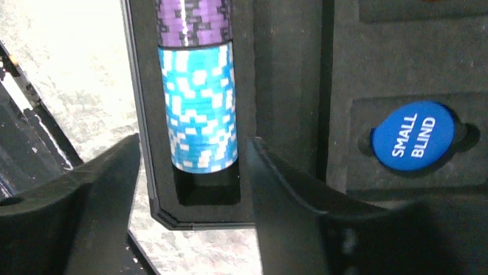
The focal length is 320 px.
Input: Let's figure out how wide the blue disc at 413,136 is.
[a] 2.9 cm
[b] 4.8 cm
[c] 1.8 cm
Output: b
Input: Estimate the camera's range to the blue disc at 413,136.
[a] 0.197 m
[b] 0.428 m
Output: a
